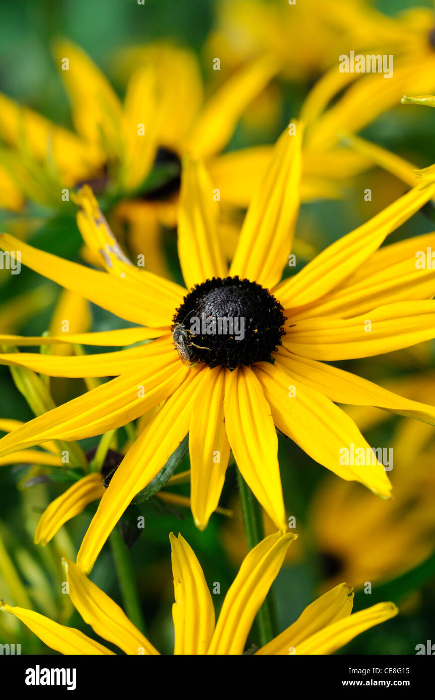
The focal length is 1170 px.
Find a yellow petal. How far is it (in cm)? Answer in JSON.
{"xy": [140, 465], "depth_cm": 17.4}
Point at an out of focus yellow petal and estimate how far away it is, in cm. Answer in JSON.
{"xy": [199, 227], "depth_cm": 21.1}
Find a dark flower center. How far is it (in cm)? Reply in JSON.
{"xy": [228, 323], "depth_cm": 18.9}
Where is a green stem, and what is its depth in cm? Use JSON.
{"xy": [252, 540], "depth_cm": 17.9}
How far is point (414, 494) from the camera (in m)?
0.274
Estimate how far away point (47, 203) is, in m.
0.253
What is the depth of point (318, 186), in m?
0.258
